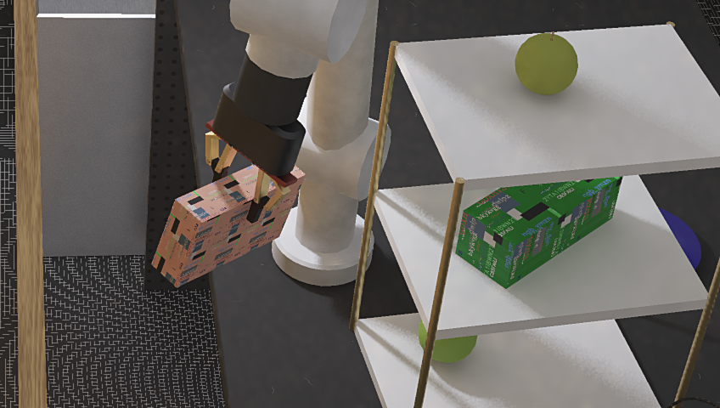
[request] Report the depth value at the box at (218, 225).
(1) 1.9 metres (2) 6.9 metres (3) 1.0 metres (4) 3.6 metres
[reply] 1
[request] what is distance between the box at (218, 225) and the spot at pixel (531, 155)
(1) 0.2 metres (2) 0.3 metres
[reply] 2
[request] Along the viewing direction, how far away is the spot at pixel (564, 305)?
(1) 2.0 metres (2) 0.3 metres (3) 0.6 metres (4) 1.1 metres
[reply] 1
[request] Which one is closer up, the spot at pixel (434, 395) or the spot at pixel (531, 155)?
(1) the spot at pixel (434, 395) (2) the spot at pixel (531, 155)
[reply] 2
[request] I'd like the distance from the camera to the spot at pixel (709, 274).
(1) 0.5 metres (2) 1.1 metres (3) 5.3 metres (4) 2.4 metres
[reply] 4
[request] Estimate depth: the spot at pixel (497, 282).
(1) 2.0 metres (2) 3.4 metres
[reply] 1
[request] how about the spot at pixel (487, 230), is it farther than 0.98 metres from the camera
(1) No (2) Yes
[reply] 2
